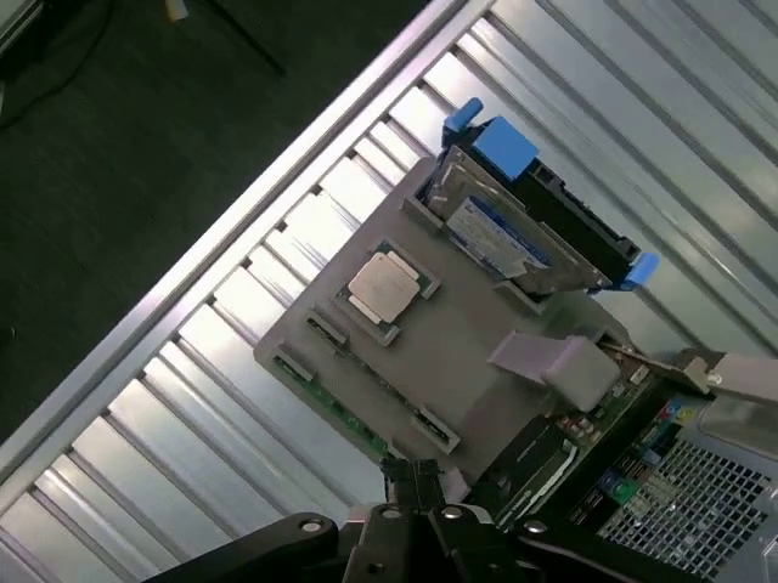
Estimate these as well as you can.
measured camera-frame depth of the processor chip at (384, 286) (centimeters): 35.6
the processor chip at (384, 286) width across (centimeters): 4.8
